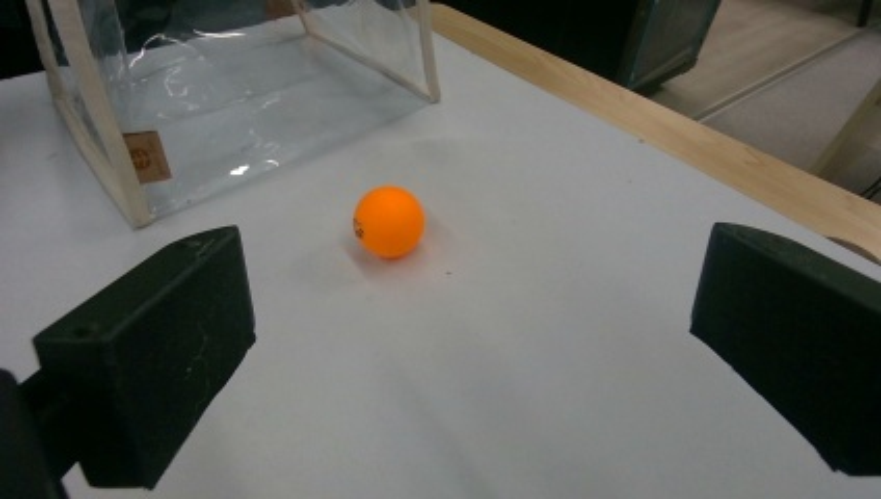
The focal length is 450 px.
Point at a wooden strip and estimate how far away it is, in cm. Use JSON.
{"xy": [668, 136], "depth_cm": 39.3}
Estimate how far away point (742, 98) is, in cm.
172.5
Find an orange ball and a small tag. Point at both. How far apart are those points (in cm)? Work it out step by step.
Orange ball: at (389, 221), depth ≈ 24.3 cm
Small tag: at (144, 156), depth ≈ 26.1 cm
Gap across the image ≈ 15.0 cm
Depth gap = 26.1 - 24.3 = 1.8 cm
Straight-line distance = √(gap across the image² + depth gap²) = √(15.0² + 1.8²) = 15.1 cm
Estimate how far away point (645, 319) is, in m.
0.238
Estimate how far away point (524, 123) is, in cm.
36.7
